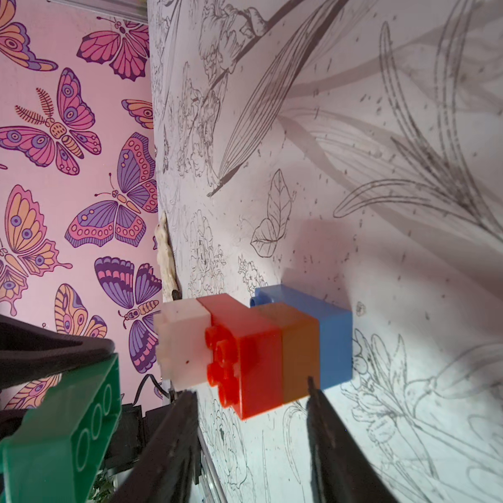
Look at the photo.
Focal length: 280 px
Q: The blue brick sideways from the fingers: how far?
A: Right: 3.7 cm
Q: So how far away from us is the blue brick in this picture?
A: Approximately 12.7 cm
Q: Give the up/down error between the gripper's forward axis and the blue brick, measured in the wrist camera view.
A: Up: 0.4 cm
